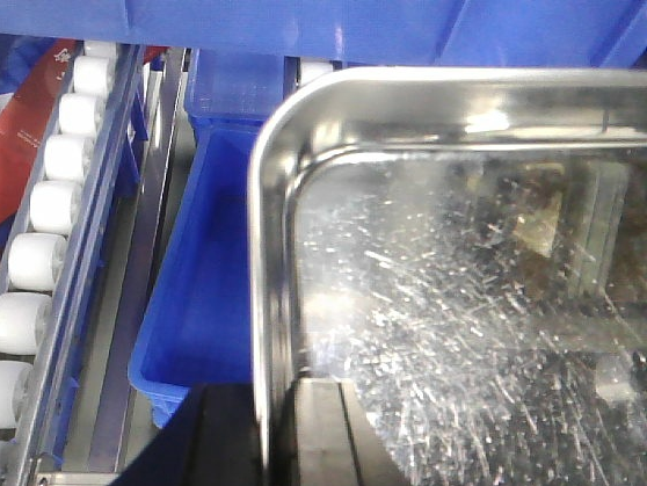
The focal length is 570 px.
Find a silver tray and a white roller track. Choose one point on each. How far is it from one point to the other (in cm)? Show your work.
Silver tray: pixel (463, 325), depth ≈ 15.0 cm
White roller track: pixel (31, 268), depth ≈ 29.1 cm
Difference in the image plane ≈ 16.9 cm
Depth difference = 29.1 - 15.0 = 14.1 cm
Straight-line distance = √(difference in the image plane² + depth difference²) = √(16.9² + 14.1²) = 22.0 cm
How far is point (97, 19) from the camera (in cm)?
33.3
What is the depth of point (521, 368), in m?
0.149
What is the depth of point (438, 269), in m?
0.154
